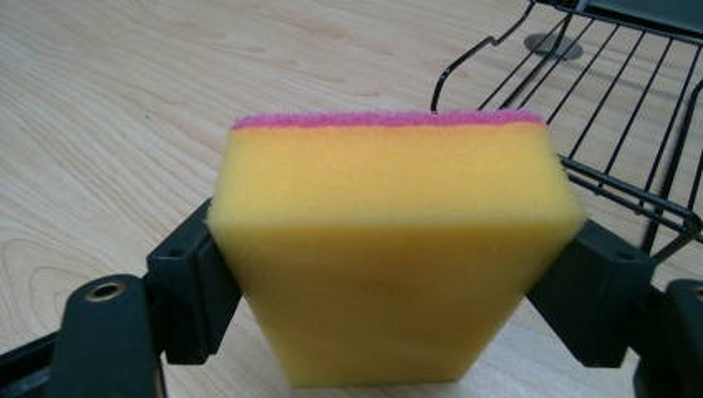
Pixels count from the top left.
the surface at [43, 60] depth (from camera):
12.3 inches.
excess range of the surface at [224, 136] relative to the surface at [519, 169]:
7.0 inches.
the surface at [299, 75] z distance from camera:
11.4 inches.
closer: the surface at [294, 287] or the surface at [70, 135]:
The surface at [294, 287].
